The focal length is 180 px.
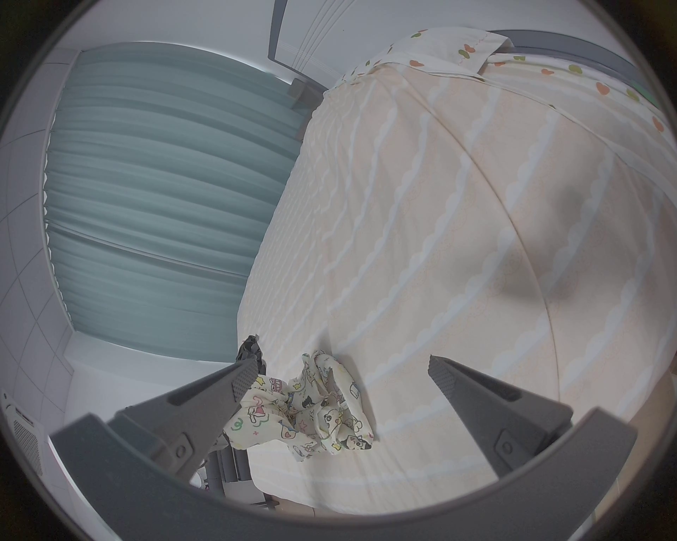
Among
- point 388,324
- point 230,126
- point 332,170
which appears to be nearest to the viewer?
point 388,324

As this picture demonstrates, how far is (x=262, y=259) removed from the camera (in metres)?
1.13

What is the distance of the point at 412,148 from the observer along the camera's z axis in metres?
0.22

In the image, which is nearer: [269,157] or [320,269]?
[320,269]

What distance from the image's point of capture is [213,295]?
5.546 feet

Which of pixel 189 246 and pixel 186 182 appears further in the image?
pixel 189 246

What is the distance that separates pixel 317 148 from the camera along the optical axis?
51.4cm

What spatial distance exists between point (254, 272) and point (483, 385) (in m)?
1.38

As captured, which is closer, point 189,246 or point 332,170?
point 332,170

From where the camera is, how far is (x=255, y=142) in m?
1.13

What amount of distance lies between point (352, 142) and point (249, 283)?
1.35m

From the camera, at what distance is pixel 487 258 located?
0.511 ft

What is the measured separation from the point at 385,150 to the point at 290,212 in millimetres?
675

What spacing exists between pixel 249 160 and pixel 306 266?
3.963ft

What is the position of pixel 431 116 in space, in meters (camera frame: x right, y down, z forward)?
(0.126, -0.207, 0.182)

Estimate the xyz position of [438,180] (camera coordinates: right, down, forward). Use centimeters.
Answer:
(12.7, -11.4, 19.8)

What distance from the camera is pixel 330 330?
1.200ft

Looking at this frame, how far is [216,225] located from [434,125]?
5.441 ft

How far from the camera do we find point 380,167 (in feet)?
0.89

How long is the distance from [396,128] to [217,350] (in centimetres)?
287.0

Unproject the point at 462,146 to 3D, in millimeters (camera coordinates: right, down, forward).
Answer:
(147, -147, 163)

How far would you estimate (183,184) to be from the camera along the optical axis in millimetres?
1060

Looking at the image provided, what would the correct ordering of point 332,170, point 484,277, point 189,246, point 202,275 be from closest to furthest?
point 484,277 < point 332,170 < point 189,246 < point 202,275
